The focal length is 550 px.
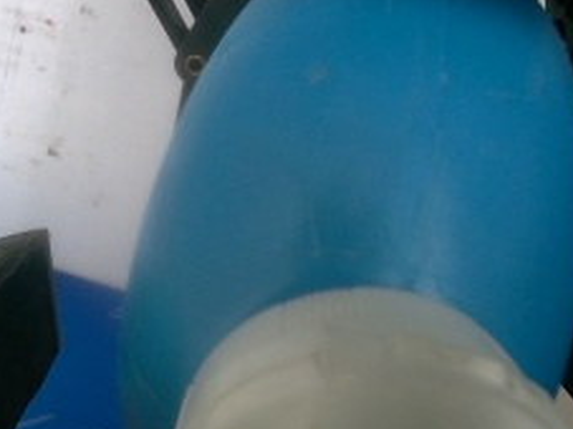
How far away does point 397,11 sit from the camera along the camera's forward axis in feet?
0.26

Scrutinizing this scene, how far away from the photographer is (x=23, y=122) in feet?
1.10

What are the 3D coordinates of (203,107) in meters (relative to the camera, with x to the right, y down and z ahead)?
(-0.013, -0.016, 0.082)

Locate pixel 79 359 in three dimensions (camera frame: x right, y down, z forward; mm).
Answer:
(-110, 77, 282)

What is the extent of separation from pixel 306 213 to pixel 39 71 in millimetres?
316

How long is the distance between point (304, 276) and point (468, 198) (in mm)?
23

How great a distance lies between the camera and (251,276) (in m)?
0.07

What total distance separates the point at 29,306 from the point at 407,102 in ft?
0.21

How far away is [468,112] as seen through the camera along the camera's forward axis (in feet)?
0.24

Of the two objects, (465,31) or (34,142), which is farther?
(34,142)

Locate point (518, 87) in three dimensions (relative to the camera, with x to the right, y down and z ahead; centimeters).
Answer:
(3.1, -1.7, 7.6)

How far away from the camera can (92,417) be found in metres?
0.25

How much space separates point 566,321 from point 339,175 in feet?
0.13

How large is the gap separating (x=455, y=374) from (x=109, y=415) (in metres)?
0.24

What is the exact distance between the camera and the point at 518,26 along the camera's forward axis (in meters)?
0.08

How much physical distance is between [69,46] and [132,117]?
0.185 feet

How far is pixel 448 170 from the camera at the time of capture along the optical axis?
0.228ft

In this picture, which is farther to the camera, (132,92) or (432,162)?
(132,92)

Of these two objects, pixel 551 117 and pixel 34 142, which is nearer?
pixel 551 117

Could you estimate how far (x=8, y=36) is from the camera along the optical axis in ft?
1.06

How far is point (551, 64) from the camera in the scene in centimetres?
8.0
